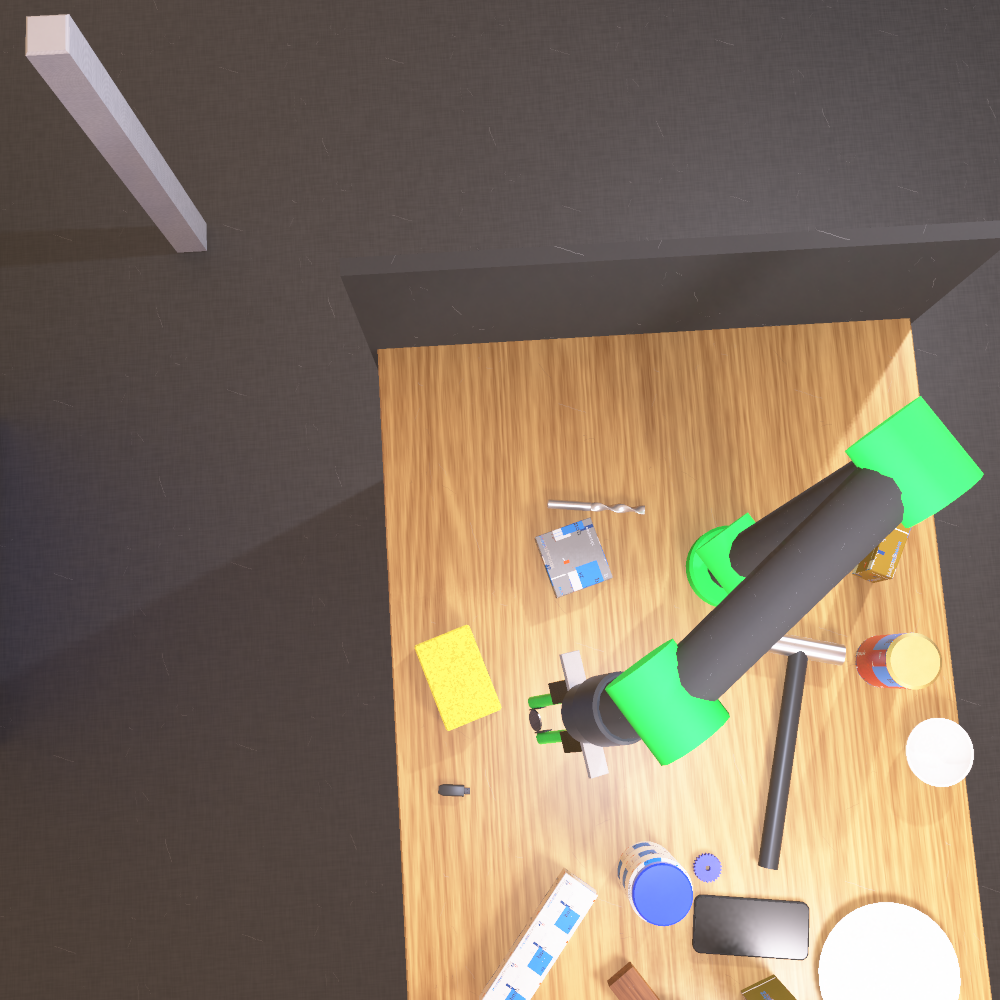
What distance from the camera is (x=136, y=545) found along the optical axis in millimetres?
2369

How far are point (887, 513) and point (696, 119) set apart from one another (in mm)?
1785

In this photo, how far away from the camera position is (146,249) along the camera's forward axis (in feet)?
8.092

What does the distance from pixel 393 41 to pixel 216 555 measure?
48.43 inches

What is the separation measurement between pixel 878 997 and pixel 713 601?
51.8cm

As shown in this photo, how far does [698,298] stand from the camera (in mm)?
1353

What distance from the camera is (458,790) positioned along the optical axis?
1389mm

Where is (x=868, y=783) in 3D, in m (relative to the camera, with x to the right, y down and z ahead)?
(0.463, 0.356, 1.400)

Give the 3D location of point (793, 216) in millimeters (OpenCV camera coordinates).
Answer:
(654, -631, 2482)

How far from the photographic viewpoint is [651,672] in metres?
0.998

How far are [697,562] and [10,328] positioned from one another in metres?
1.737

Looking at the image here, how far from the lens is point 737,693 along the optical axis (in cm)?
141.6

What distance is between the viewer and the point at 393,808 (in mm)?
2290

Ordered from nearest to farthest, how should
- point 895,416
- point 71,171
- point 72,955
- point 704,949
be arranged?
point 895,416 < point 704,949 < point 72,955 < point 71,171

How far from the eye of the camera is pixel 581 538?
1.417 meters

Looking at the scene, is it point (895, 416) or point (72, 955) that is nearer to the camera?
point (895, 416)

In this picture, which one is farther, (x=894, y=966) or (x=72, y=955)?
(x=72, y=955)
